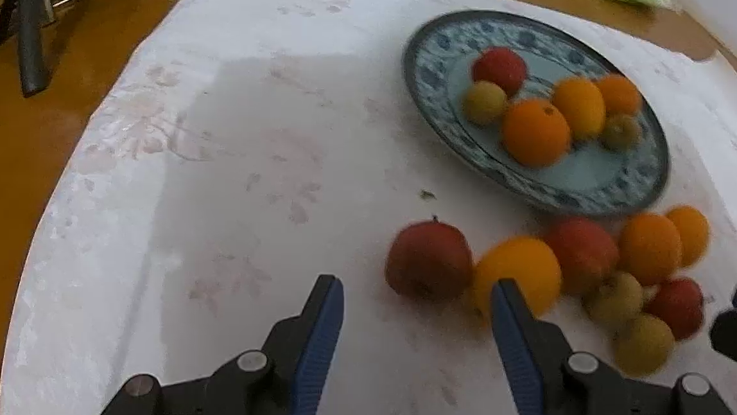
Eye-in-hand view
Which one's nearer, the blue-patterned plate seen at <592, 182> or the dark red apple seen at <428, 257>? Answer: The dark red apple
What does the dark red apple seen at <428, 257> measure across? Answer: 1.2 in
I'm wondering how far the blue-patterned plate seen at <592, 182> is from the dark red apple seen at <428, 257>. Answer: 4.6 in
